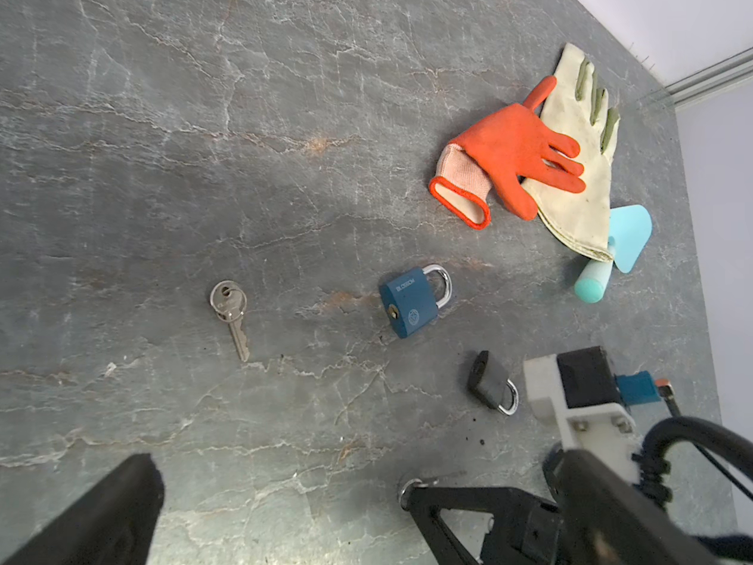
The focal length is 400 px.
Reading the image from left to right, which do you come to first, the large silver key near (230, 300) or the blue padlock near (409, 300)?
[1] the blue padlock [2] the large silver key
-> [2] the large silver key
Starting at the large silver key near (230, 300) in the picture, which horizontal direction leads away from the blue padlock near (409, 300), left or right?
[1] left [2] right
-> [1] left
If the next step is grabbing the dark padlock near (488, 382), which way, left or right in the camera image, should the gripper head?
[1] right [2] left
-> [1] right
